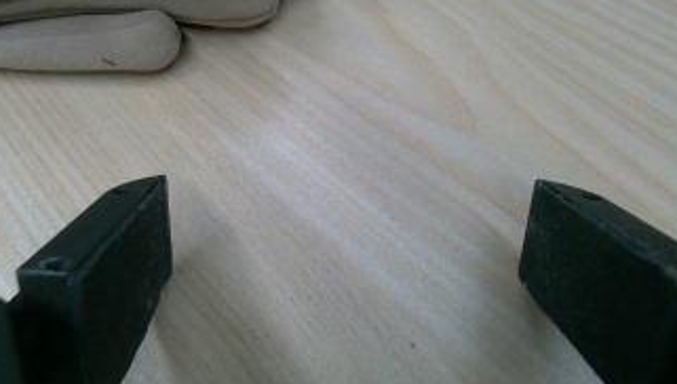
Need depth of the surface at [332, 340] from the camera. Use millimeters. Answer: Looks like 99 mm.
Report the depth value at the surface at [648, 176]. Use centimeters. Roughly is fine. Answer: Roughly 12 cm.
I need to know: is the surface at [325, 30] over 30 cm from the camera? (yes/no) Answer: no
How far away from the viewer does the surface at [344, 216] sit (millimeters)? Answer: It's about 112 mm away.
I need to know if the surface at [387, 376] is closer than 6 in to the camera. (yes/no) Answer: yes
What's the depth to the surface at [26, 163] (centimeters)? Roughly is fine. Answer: Close to 11 cm.
